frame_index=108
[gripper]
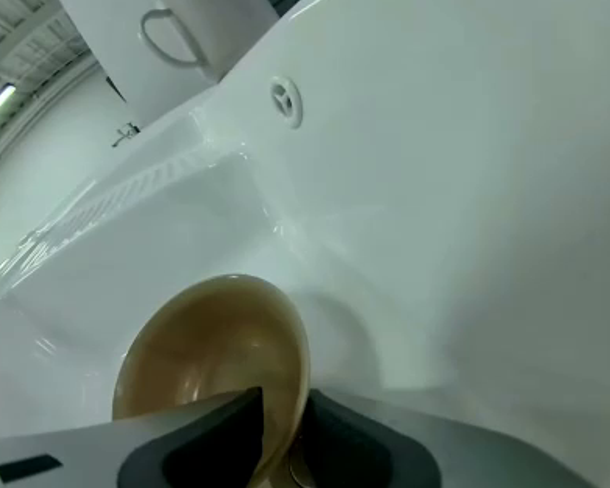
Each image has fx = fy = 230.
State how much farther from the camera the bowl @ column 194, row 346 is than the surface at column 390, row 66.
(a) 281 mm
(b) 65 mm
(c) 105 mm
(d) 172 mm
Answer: b
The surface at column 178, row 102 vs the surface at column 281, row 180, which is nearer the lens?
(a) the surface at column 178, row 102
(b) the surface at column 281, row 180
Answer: b
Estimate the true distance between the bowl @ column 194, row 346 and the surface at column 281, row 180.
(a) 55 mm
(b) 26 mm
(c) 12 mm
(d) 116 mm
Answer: d
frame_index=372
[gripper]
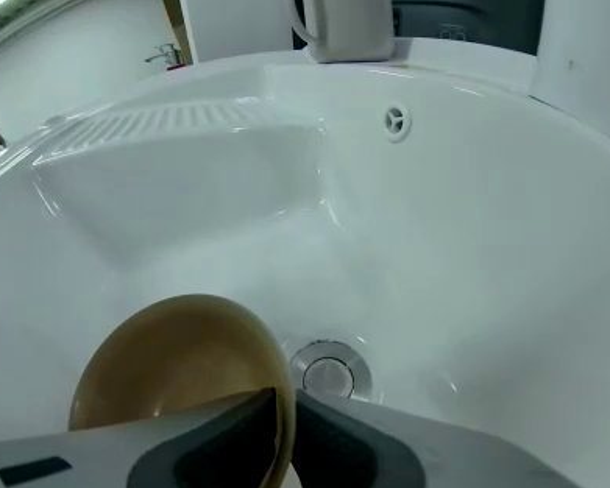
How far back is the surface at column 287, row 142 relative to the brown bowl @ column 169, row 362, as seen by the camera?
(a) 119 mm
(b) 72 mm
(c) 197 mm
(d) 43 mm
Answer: a
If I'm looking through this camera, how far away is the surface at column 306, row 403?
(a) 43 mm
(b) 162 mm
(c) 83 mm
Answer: c
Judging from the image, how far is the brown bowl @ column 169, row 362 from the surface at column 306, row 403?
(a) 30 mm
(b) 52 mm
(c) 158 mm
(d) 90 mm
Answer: d
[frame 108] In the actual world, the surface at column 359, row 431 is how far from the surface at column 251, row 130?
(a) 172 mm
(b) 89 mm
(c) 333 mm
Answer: a
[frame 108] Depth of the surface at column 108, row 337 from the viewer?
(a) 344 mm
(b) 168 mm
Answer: b
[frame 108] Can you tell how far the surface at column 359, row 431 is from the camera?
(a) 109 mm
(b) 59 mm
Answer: b
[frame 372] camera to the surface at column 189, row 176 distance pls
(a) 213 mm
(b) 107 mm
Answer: a
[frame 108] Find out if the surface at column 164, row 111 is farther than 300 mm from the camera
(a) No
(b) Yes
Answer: b
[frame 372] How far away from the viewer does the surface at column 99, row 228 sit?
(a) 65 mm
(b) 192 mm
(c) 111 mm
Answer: b
